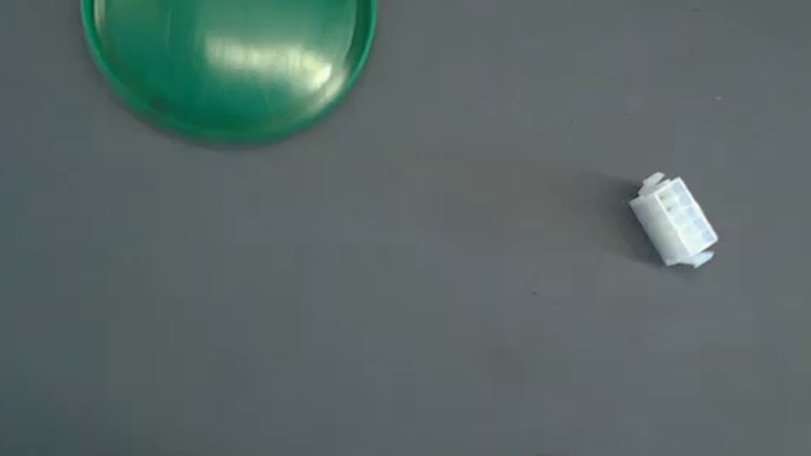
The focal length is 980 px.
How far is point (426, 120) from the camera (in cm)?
30.9
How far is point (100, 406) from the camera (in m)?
0.296
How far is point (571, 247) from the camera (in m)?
0.311
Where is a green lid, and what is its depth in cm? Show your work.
Position in the image: (226, 7)
Opposite edges: (81, 12), (376, 12)
Size in the image = 376 - 81 = 295 px
Physical size ~ 8.8 cm
Distance = focal length * physical size / size in the image = 980 * 8.8 / 295 = 29.2 cm
